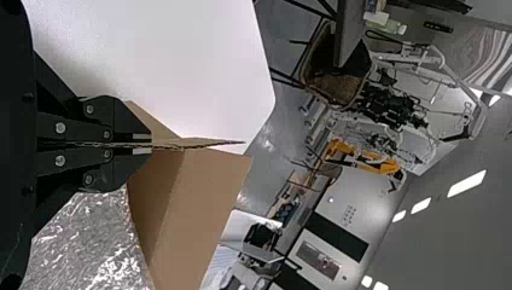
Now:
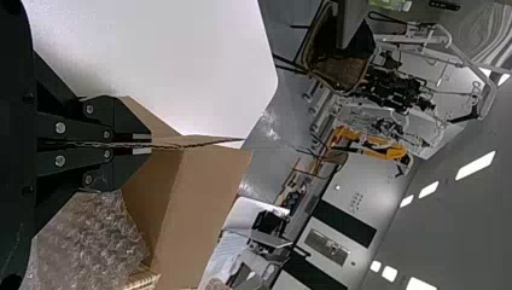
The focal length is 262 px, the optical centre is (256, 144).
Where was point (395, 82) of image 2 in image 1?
[390, 100]
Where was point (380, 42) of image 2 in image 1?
[377, 60]
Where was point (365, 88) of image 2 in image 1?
[360, 104]
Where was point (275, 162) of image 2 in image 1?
[270, 173]
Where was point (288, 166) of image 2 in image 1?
[282, 177]
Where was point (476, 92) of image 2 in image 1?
[467, 112]
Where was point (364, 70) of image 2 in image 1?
[360, 86]
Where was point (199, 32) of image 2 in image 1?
[202, 54]
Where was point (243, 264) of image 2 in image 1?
[233, 277]
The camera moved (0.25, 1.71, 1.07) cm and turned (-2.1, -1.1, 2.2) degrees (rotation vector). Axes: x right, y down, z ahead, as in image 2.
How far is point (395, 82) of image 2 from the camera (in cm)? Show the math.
Match in image 1: (390, 100)
Lens distortion: small
With the camera's turn undone = (390, 100) rotated by (2.1, 1.1, -2.2) degrees = (395, 84)
Parallax in y = 84 - 82 = 2 px, too small to triangulate
Estimated depth ~ 254.0 cm
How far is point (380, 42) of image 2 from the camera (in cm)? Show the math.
Match in image 1: (377, 60)
Lens distortion: small
With the camera's turn undone = (377, 60) rotated by (2.1, 1.1, -2.2) degrees = (381, 44)
Parallax in y = 44 - 42 = 2 px, too small to triangulate
Estimated depth ~ 297.5 cm
